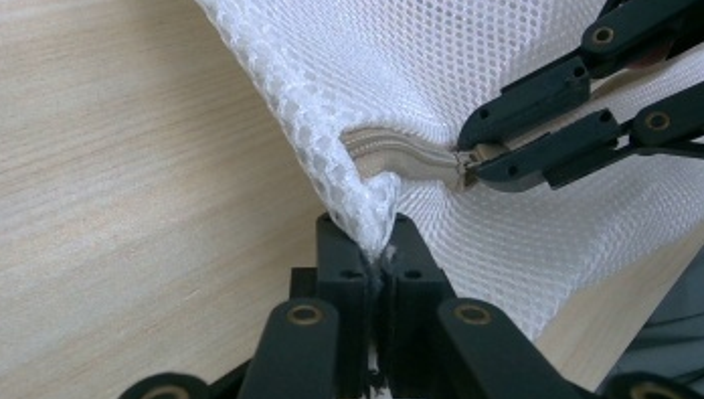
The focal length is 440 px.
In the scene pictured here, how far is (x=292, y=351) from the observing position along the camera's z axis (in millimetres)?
61

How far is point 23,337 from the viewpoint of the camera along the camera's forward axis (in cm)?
9.4

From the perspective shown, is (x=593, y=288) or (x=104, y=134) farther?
(x=593, y=288)

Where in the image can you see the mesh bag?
(522, 53)

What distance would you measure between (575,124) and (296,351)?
0.362ft

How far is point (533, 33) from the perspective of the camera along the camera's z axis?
6.99 inches

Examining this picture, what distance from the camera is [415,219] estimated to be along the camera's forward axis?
142 millimetres

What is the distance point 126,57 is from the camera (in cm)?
13.1

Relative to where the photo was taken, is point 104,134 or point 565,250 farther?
point 565,250

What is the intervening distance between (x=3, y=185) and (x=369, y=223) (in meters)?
0.091

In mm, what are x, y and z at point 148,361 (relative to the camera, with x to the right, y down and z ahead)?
(-50, 40, 104)

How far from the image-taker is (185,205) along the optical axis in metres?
0.123

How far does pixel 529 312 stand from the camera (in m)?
0.157

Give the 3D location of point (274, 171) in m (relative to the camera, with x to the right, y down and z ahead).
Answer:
(-0.025, -0.009, 0.140)

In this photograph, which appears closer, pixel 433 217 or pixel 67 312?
pixel 67 312

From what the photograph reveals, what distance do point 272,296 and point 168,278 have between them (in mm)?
29

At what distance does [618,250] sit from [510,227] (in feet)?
0.168

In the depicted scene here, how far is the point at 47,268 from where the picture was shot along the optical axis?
0.101m
